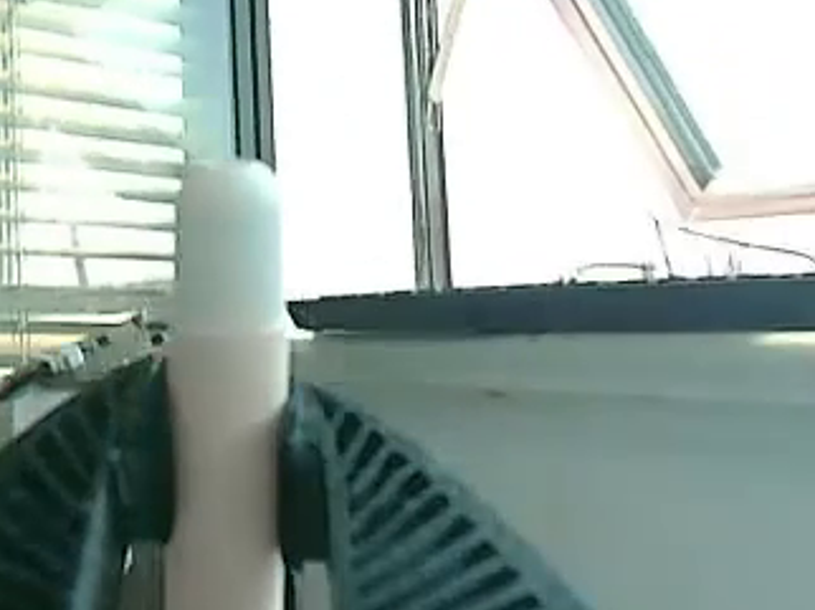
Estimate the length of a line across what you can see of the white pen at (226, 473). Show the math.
True size ≈ 1.1 cm
Endpoints: (174, 472), (276, 475)
Apparent size = √((276 − 174)² + (475 − 472)²) = 102 px
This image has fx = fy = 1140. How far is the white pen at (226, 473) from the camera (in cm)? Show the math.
Depth = focal length × true size / apparent size = 1140 × 1.1 / 102 = 12.3 cm
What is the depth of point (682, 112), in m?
0.91
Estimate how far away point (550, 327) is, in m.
0.58
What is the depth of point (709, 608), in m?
0.58
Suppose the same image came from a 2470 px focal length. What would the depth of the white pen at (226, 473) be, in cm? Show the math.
Depth = focal length × true size / apparent size = 2470 × 1.1 / 102 = 26.6 cm
